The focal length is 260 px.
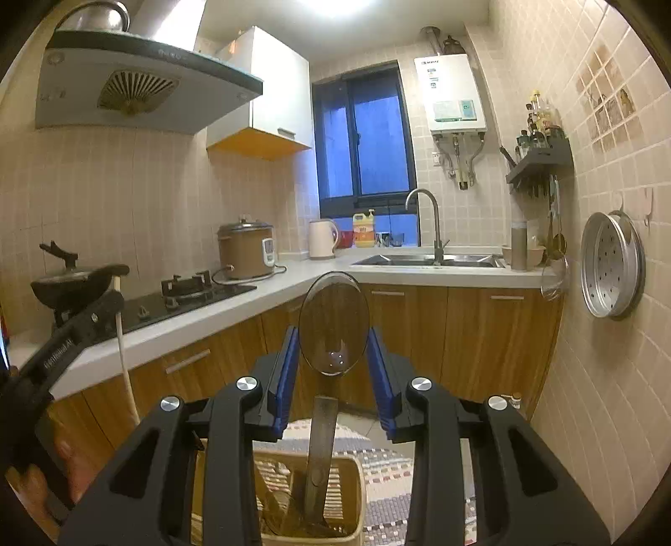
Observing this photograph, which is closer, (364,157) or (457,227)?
(457,227)

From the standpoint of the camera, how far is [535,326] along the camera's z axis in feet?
2.608

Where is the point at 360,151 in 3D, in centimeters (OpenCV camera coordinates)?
(17.7, -86.3, 168.0)

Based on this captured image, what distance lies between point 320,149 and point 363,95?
0.537 meters

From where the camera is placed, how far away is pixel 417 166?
4.736 feet

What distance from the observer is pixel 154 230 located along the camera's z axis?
3.124 ft

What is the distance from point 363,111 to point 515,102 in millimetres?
1061

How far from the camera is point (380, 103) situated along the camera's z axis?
1.519 meters

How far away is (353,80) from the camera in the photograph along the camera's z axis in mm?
1555

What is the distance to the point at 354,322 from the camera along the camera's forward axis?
13.4cm

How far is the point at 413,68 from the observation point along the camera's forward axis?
1.269 m

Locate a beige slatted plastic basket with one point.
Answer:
(356,500)

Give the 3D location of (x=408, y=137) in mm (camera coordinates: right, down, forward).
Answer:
(473, -870, 1452)

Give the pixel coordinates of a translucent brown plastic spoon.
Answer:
(333, 324)

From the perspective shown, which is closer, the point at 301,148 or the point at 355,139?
the point at 301,148

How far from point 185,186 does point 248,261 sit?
0.526 metres

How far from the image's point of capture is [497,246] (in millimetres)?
1296

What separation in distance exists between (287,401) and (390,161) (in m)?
1.752
